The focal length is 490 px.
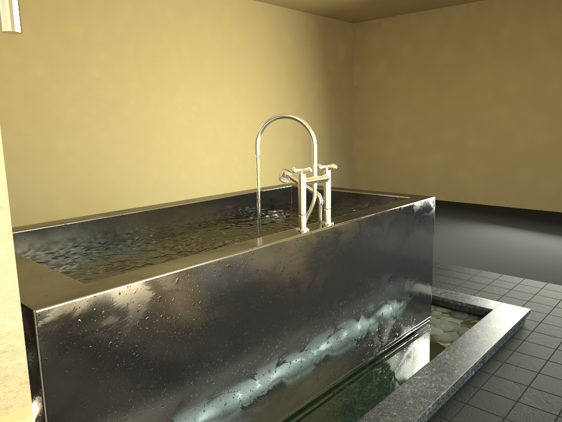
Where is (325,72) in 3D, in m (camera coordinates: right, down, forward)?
(0.67, -1.94, 7.24)

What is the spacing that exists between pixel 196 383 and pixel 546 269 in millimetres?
3244

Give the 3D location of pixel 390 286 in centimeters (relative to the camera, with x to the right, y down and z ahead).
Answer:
(54, 41, 242)

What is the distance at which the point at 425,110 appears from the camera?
7.02 meters

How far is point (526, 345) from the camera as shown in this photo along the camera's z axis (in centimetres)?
254

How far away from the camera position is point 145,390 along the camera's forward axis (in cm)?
141

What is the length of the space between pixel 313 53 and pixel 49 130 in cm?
393

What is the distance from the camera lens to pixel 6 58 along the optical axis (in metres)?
4.08

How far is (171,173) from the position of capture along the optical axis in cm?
540

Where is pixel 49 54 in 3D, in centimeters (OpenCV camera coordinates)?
(-206, -133, 432)

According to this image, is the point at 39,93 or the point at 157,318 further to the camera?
the point at 39,93

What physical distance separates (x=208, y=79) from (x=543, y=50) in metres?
4.05

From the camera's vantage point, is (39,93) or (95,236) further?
(39,93)

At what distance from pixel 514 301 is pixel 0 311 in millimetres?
3280

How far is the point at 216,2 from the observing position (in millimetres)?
5627

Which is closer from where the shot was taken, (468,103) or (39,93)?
(39,93)

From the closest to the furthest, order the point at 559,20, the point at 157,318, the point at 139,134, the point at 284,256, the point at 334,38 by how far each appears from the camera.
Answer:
the point at 157,318 < the point at 284,256 < the point at 139,134 < the point at 559,20 < the point at 334,38

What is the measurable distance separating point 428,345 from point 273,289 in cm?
118

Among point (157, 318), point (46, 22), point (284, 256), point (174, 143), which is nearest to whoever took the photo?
point (157, 318)

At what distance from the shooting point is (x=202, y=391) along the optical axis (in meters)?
1.57

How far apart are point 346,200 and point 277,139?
3.75 metres

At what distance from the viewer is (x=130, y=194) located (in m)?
5.06

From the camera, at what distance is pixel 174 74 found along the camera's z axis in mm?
5305
